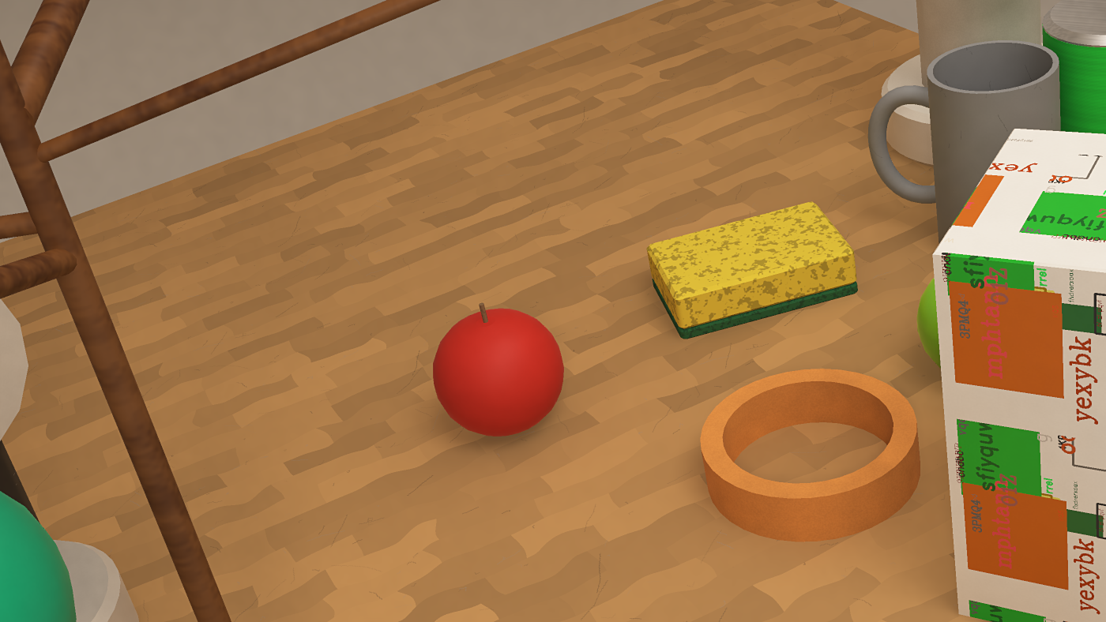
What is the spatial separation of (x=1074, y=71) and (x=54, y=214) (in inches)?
22.19

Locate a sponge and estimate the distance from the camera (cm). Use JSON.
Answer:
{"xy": [751, 269], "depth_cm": 81.4}

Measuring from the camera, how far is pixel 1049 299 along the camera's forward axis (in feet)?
1.684

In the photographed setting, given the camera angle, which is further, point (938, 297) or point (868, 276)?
point (868, 276)

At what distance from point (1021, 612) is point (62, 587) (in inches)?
15.54

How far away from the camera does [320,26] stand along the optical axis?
3.764 meters

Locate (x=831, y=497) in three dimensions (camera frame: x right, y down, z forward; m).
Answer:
(0.117, 0.079, 0.652)

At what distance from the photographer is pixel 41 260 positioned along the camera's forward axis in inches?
16.01

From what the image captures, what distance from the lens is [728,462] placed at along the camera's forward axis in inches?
26.90

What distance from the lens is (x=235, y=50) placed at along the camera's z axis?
373.4cm

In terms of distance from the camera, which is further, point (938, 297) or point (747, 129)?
point (747, 129)

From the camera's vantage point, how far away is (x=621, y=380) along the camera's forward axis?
0.798 meters

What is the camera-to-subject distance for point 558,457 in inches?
29.59

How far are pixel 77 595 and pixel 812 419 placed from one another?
34.4cm

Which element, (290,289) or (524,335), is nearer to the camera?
(524,335)

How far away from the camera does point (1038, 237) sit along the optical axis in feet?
1.713

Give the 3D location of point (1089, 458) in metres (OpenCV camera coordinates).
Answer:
(0.187, 0.051, 0.540)

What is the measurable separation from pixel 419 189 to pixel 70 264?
24.47 inches
